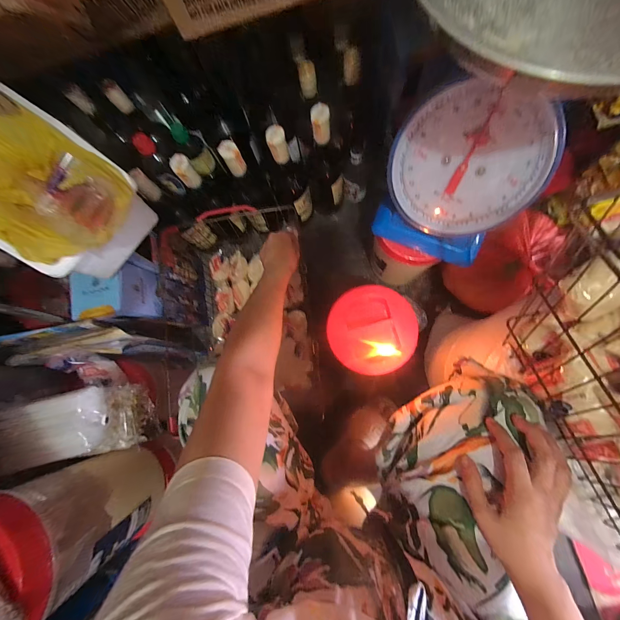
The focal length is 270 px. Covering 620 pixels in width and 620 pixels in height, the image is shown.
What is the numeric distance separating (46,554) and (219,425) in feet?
0.90

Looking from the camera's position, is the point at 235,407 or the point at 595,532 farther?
the point at 595,532

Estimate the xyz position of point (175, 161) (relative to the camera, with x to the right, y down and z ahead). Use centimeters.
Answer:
(-25.1, -27.7, 50.0)

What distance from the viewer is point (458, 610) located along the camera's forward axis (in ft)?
0.95

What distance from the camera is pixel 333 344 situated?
500mm

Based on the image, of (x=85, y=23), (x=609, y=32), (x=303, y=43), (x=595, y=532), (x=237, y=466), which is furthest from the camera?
(x=303, y=43)

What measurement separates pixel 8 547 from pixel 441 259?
684 millimetres

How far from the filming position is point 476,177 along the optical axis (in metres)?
0.39

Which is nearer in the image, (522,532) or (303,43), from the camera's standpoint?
(522,532)

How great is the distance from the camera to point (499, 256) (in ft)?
1.82

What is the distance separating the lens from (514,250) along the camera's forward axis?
1.752 feet

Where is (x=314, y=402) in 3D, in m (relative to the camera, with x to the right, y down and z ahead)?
(0.010, 0.222, 0.643)

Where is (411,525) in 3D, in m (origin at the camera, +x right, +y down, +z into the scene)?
(0.133, 0.283, 0.352)

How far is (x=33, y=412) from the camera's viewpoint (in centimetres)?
40.2

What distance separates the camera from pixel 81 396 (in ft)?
1.30

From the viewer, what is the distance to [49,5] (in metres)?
0.32

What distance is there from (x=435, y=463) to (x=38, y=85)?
97.0cm

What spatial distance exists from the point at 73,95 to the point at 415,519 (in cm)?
92.9

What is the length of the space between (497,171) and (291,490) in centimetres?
54.3

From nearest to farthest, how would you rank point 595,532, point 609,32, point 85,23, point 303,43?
point 609,32 → point 595,532 → point 85,23 → point 303,43

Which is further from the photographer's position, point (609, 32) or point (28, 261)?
point (28, 261)

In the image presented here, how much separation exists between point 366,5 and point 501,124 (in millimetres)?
359

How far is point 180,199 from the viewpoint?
24.47 inches
